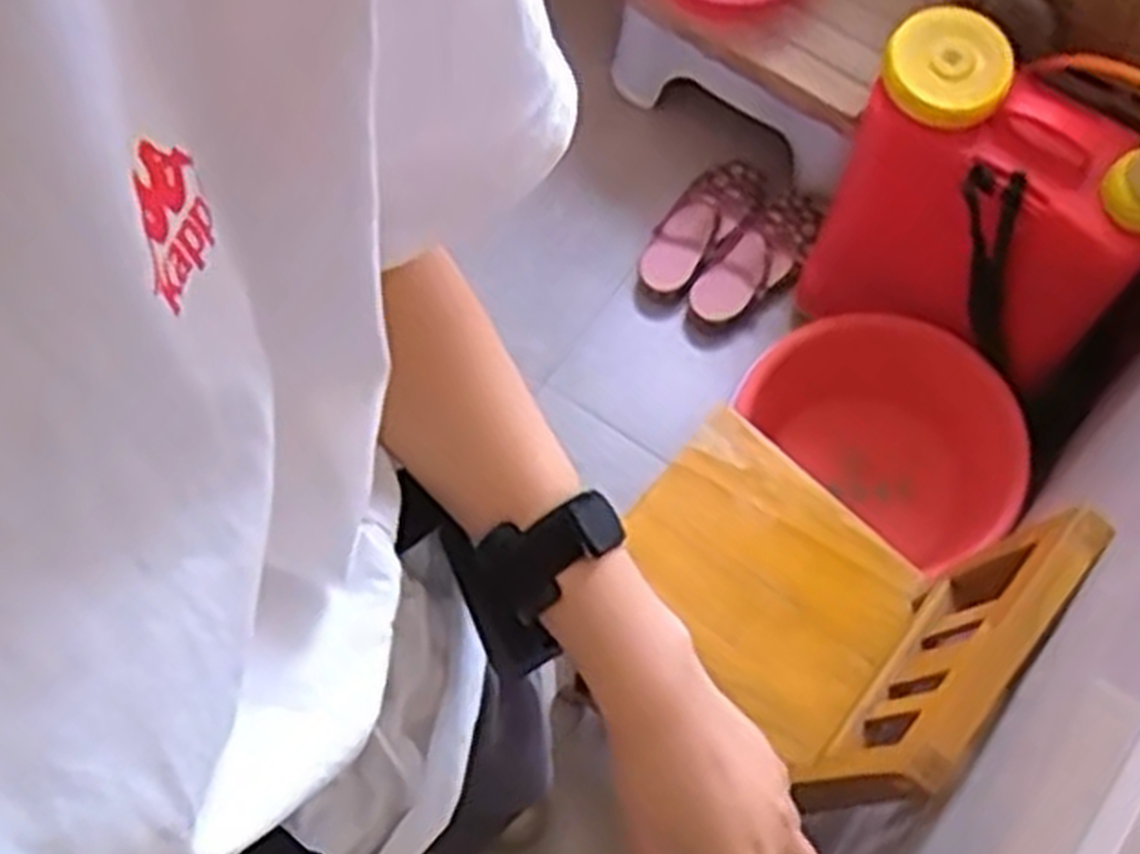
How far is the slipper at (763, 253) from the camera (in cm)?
158.8
